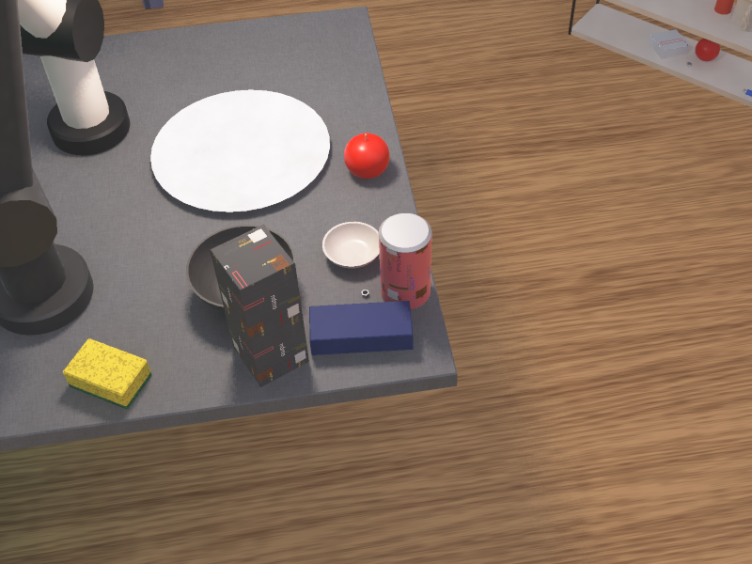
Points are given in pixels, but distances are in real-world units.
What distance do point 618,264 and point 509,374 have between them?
1.291 ft

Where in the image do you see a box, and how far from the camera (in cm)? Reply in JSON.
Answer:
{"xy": [261, 304], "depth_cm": 109.9}

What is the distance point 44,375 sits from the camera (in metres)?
1.230

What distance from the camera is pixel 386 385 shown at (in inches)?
47.63

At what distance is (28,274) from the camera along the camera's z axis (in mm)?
1222

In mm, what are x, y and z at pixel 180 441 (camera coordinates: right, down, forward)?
(-383, 313, 1916)

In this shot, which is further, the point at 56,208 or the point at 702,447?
the point at 702,447

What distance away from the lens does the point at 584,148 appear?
2420mm

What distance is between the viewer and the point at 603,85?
2.572 m

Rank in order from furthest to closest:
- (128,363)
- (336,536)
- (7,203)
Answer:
(336,536) → (128,363) → (7,203)

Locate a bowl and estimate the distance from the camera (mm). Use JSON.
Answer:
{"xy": [352, 244], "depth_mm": 1351}

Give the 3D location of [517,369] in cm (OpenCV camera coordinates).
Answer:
(29.0, 18.0, 200.1)

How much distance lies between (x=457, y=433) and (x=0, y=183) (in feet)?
3.516

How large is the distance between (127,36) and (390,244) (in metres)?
0.764

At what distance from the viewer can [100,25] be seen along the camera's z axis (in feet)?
4.581

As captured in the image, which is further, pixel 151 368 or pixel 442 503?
pixel 442 503

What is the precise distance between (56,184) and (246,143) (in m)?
0.288

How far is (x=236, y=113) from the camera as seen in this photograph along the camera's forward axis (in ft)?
5.026

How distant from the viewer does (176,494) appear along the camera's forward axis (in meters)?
1.842
